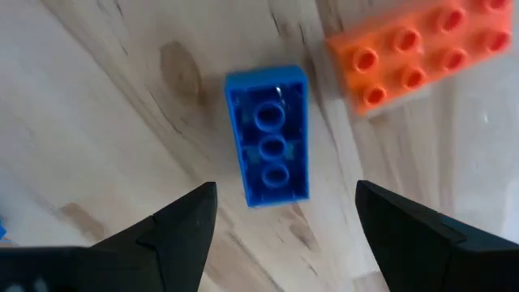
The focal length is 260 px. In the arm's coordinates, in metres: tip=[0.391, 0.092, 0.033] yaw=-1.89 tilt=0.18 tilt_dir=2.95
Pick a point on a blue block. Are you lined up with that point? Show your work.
Blue block: at (268, 135)
Where the gripper would land: (286, 168)
Error right in the image ~ -0.009 m
Error up in the image ~ 0.018 m
Image right, in the arm's axes = (cos(yaw), sin(yaw)) = (cos(-1.89), sin(-1.89)) = (-0.314, -0.949)
Image up, in the arm's axes = (-sin(yaw), cos(yaw)) = (0.949, -0.314)
Move = error right * image right + error up * image up = -0.009 * (-0.314, -0.949) + 0.018 * (0.949, -0.314) = (0.020, 0.003) m
New position = tip + move = (0.391, 0.092) + (0.020, 0.003) = (0.411, 0.095) m
Length of the move = sqrt(0.020**2 + 0.003**2) = 0.02022 m
Lined up (within 0.02 m)? 0.02022 >= 0.02, so no
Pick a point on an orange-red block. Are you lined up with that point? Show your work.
Orange-red block: at (418, 53)
Where the gripper would land: (286, 168)
Error right in the image ~ 0.052 m
Error up in the image ~ 0.051 m
Image right, in the arm's axes = (cos(yaw), sin(yaw)) = (cos(-1.89), sin(-1.89)) = (-0.314, -0.949)
Image up, in the arm's axes = (-sin(yaw), cos(yaw)) = (0.949, -0.314)
Move = error right * image right + error up * image up = 0.052 * (-0.314, -0.949) + 0.051 * (0.949, -0.314) = (0.032, -0.065) m
New position = tip + move = (0.391, 0.092) + (0.032, -0.065) = (0.423, 0.027) m
Length of the move = sqrt(0.032**2 + (-0.065)**2) = 0.072 m
Lined up (within 0.02 m)? 0.072 >= 0.02, so no
